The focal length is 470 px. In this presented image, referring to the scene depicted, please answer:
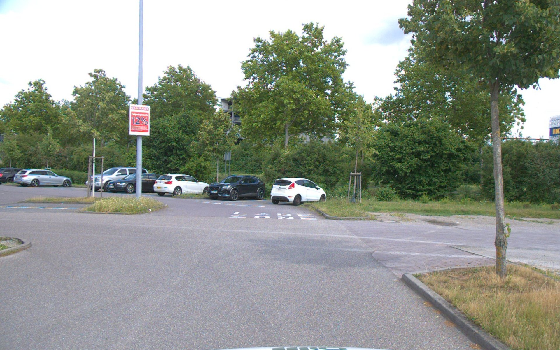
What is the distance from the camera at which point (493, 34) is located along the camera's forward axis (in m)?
5.94

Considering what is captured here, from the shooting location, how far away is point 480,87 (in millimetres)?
6709

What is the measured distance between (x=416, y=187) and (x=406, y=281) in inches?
990

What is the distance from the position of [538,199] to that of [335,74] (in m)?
21.5

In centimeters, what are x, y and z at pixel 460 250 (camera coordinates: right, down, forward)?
(348, 148, 931)

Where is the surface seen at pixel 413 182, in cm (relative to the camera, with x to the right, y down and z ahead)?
(841, 67, 3081)

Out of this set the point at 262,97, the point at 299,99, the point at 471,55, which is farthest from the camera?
the point at 262,97

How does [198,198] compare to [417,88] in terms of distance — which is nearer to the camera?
[198,198]

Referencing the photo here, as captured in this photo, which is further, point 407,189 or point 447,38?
point 407,189

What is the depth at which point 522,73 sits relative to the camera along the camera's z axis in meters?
6.01

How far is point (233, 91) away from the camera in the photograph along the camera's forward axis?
46.2 m

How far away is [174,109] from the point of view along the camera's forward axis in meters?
52.4

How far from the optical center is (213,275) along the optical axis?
23.0 ft

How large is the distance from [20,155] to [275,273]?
55.5 metres

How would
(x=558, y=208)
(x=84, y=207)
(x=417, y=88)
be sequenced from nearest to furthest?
(x=84, y=207)
(x=558, y=208)
(x=417, y=88)

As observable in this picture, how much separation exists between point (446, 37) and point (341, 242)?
5477 mm

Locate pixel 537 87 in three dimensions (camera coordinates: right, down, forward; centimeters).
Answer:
(360, -114, 669)

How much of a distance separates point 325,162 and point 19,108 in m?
56.7

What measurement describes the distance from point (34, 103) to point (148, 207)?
207 feet

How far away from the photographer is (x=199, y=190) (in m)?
32.6

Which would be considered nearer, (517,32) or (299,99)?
(517,32)

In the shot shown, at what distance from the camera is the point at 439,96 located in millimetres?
35407

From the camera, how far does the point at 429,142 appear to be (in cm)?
3030
